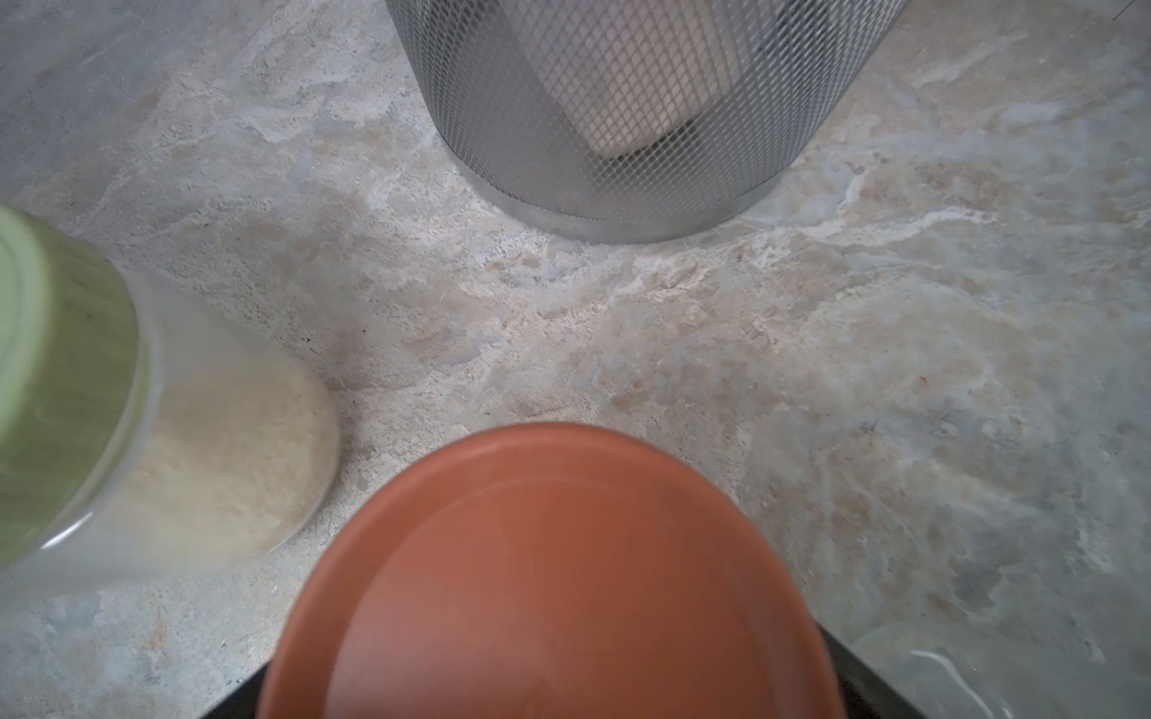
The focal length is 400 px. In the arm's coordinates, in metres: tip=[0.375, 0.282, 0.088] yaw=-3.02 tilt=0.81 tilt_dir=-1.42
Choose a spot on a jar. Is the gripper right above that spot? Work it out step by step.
Jar: pixel (169, 428)
Going straight down, the gripper lands at: (565, 581)
Gap right in the picture ≈ -0.096 m
Gap up in the picture ≈ 0.039 m
Picture right, in the arm's axes = (cos(yaw), sin(yaw)) = (cos(-3.02), sin(-3.02)) = (-0.993, -0.121)
Picture up, in the arm's axes = (-sin(yaw), cos(yaw)) = (0.121, -0.993)
Move = gap right * picture right + gap up * picture up = -0.096 * (-0.993, -0.121) + 0.039 * (0.121, -0.993) = (0.100, -0.027) m
Target = tip + move = (0.375, 0.282) + (0.100, -0.027) = (0.475, 0.255) m
Distance to move = sqrt(0.100^2 + (-0.027)^2) = 0.104 m
Lined up (within 0.02 m)? 0.104 >= 0.02, so no
